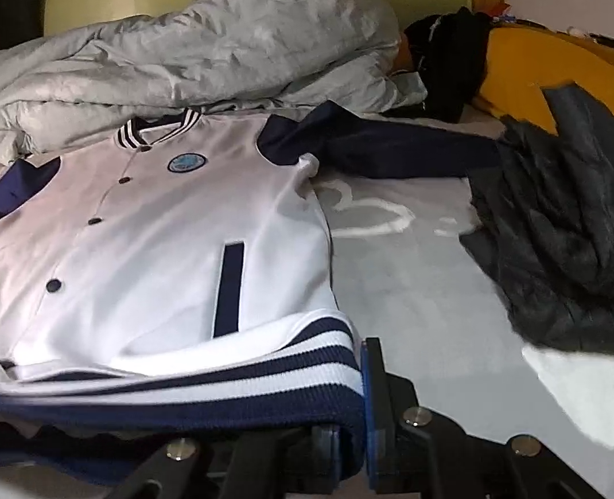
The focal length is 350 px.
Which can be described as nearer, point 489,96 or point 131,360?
point 131,360

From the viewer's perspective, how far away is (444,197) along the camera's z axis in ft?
1.224

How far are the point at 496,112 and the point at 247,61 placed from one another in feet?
1.793

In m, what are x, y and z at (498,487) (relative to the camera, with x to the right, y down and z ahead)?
(0.040, 0.053, 0.056)

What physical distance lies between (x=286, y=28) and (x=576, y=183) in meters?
0.594

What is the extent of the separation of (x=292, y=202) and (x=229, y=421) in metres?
0.247

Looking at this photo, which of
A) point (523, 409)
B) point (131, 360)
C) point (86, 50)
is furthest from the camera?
point (86, 50)

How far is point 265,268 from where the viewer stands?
25.9cm

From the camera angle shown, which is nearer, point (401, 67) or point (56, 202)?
point (56, 202)

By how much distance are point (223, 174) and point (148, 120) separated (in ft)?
1.153

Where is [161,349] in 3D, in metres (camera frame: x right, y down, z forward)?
(-0.100, 0.066, 0.218)

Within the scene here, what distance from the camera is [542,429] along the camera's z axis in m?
0.152

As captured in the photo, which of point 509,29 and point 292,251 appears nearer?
point 292,251

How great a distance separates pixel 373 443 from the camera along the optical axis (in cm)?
7.0

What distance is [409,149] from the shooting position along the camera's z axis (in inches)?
17.81

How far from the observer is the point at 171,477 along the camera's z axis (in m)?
0.058

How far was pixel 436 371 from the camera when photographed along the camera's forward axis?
19.9cm

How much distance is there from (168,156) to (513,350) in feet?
1.713

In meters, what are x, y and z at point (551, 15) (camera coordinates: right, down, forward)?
(0.646, -0.666, 0.636)

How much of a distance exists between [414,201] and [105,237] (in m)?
0.342

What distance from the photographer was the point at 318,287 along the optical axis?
250 mm

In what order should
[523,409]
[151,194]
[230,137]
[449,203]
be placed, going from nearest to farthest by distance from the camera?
[523,409], [449,203], [151,194], [230,137]

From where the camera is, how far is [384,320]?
23.9 cm
